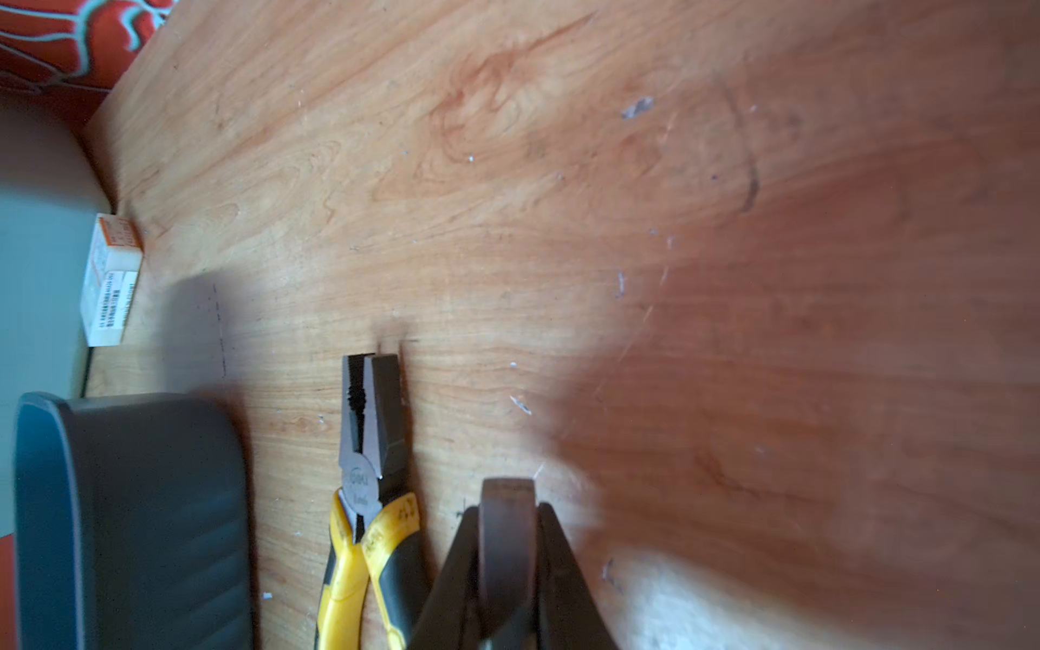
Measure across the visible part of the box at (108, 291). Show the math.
Real size ≈ 11.1 cm
Edges: (97, 346), (123, 218)
Size in pixels = √((123 − 97)² + (346 − 218)²) = 131 px
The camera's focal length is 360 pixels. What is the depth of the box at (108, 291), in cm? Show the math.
Distance = focal length × real size / size in pixels = 360 × 11.1 / 131 = 30.5 cm
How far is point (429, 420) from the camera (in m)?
0.137
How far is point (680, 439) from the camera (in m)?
0.093
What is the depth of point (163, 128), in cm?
27.5
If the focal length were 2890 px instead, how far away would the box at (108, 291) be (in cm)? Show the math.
Distance = focal length × real size / size in pixels = 2890 × 11.1 / 131 = 244.9 cm
